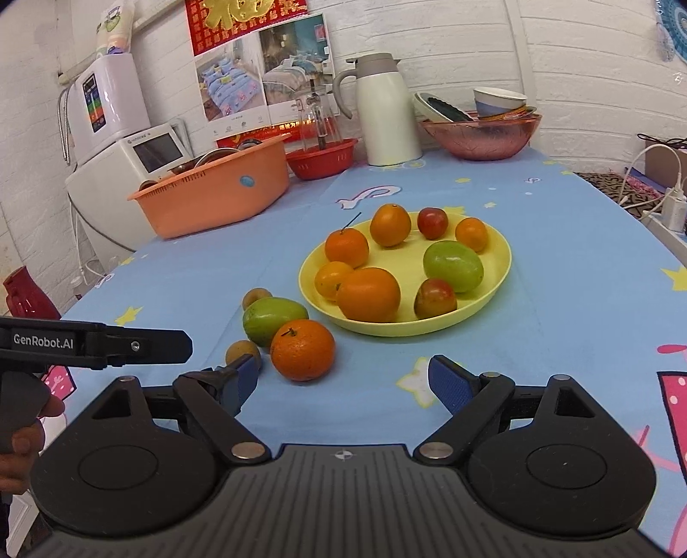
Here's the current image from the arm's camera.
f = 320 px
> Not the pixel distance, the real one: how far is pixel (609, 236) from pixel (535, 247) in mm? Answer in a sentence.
That's roughly 98 millimeters.
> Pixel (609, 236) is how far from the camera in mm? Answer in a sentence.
I'd estimate 244 millimeters.
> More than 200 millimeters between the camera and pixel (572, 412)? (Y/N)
N
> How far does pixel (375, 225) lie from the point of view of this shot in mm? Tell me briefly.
Somewhere near 307 millimeters.
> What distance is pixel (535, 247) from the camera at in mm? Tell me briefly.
263 millimeters or so.
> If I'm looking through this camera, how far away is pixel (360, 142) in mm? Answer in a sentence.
I'd estimate 753 millimeters.
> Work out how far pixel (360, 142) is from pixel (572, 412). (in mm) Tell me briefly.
Roughly 783 millimeters in a straight line.
